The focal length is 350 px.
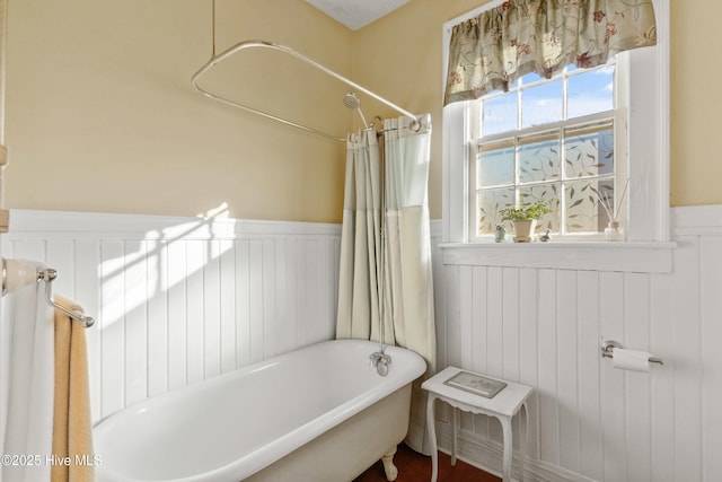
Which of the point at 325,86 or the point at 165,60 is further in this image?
the point at 325,86

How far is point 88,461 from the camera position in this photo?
27.3 inches

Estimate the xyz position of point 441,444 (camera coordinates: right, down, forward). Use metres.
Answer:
(0.46, 1.16, 1.98)

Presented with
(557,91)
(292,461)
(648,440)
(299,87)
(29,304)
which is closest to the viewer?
(29,304)

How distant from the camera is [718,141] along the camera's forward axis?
4.22ft

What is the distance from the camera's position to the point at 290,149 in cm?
207

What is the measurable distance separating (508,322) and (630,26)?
1359 mm

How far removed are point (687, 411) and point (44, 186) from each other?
255 cm

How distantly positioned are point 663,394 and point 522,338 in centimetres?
54

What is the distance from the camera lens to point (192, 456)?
146cm

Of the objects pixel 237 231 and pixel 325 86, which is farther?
pixel 325 86

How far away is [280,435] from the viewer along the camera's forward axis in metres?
1.77

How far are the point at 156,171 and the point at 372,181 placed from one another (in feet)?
3.70

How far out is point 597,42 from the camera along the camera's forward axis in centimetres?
145

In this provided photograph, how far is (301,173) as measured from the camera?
2135 mm

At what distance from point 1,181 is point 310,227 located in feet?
5.45

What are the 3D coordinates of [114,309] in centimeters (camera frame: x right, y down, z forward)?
(-99, 28, 139)

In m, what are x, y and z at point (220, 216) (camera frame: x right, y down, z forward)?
(-0.70, -0.12, 1.74)

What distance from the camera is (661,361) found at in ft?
4.41

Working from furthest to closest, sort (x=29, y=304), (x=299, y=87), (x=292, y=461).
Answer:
(x=299, y=87), (x=292, y=461), (x=29, y=304)

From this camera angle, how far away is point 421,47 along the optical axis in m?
2.12

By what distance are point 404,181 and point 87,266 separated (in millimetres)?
1522
